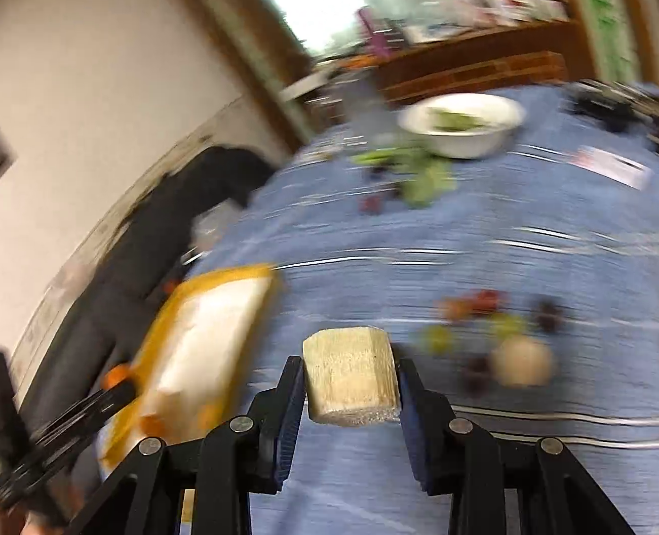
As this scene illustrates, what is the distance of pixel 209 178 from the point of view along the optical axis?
1.263 meters

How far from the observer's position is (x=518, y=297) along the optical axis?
203mm

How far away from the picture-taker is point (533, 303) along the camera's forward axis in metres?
0.192

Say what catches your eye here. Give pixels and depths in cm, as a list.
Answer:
- pale round fruit [524, 363]: 15.2 cm
- tray [210, 340]: 37.7 cm

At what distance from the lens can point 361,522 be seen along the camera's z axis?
0.485ft

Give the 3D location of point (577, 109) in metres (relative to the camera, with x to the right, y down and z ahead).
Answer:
(0.351, -0.237, 0.297)

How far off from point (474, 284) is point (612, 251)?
0.420ft

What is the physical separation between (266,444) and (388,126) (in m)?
0.494

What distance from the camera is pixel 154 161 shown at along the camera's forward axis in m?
1.258

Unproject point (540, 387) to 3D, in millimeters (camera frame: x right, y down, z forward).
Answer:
(131, 74, 150)

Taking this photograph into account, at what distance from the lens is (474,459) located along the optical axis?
5.9 cm

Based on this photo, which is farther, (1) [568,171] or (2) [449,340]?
(1) [568,171]

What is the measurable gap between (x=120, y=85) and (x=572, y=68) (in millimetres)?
1854

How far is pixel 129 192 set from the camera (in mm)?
1174

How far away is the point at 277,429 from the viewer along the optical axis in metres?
0.075

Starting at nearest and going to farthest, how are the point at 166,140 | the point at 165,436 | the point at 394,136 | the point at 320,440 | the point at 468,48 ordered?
the point at 320,440, the point at 165,436, the point at 394,136, the point at 468,48, the point at 166,140

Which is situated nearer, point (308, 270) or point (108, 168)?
point (308, 270)

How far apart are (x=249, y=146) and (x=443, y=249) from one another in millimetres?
1615
